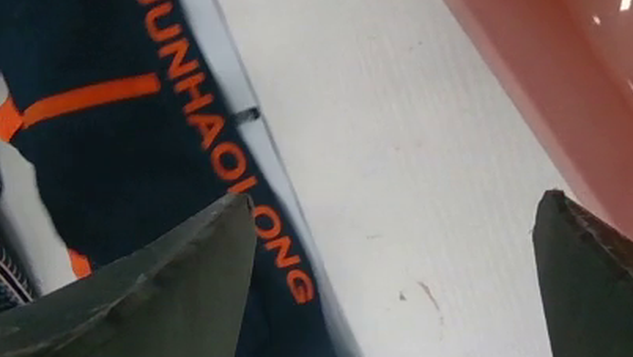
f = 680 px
point (169, 356) camera depth (m): 0.098
point (162, 35) depth estimate (m): 0.360
camera-to-point (629, 219) distance (m): 0.210
straight-line distance point (496, 40) to point (169, 356) (m): 0.155
nearer item, point (496, 40) vs point (521, 340): point (496, 40)
camera depth of point (572, 33) (m): 0.254
depth to point (219, 76) (m): 0.363
